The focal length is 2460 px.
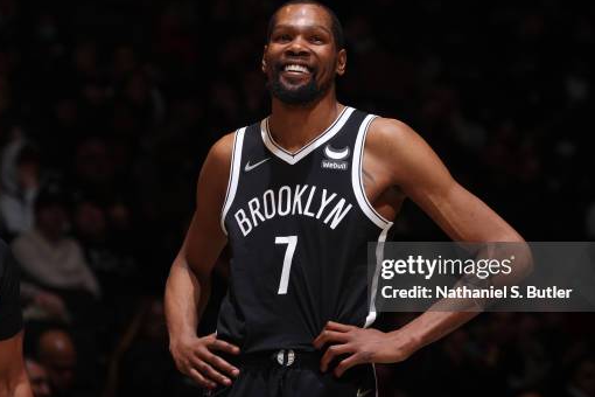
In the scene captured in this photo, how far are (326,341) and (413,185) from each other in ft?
2.20

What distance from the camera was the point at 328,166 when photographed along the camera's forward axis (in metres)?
8.32

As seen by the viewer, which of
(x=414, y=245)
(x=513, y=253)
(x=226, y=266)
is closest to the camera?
(x=513, y=253)

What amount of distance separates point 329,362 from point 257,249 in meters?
0.52

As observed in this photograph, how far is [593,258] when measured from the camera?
40.4 feet

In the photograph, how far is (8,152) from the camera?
56.8 feet

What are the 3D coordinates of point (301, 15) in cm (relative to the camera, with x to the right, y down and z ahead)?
(1, -62, 837)

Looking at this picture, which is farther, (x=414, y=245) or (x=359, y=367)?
(x=414, y=245)

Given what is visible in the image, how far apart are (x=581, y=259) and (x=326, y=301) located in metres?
4.59

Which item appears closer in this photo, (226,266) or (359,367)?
(359,367)

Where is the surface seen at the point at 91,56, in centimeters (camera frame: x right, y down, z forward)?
(-162, -111, 1933)

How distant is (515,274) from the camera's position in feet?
26.5

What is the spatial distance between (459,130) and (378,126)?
1335 centimetres

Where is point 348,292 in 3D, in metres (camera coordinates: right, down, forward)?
(0.17, 0.31, 8.11)

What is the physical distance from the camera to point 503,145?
20.4 metres

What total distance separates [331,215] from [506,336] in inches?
320

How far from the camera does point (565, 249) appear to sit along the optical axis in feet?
41.2

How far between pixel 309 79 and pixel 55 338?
5629 millimetres

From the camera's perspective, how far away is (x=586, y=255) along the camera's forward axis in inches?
504

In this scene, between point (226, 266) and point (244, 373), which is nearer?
point (244, 373)

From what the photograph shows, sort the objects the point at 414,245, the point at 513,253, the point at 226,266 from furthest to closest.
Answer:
1. the point at 226,266
2. the point at 414,245
3. the point at 513,253

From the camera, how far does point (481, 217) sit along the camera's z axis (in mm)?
8129

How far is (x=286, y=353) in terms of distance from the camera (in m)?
7.98
